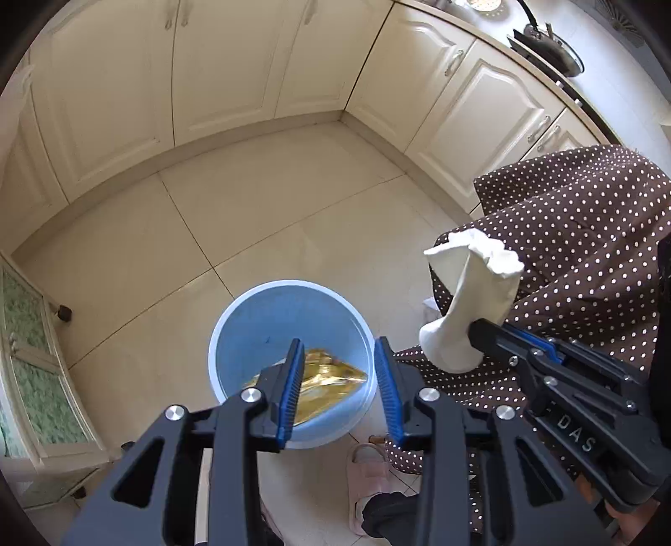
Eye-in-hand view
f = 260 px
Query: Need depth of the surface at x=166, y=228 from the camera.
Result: 624 mm.
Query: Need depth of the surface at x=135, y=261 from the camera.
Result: 549 mm.
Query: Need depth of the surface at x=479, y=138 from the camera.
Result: 781 mm.
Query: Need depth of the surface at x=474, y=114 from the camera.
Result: 734 mm.
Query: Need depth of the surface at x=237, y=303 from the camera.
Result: 348 mm.
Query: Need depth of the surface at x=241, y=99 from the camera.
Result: 704 mm.
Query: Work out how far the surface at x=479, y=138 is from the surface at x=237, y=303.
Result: 1003 mm.
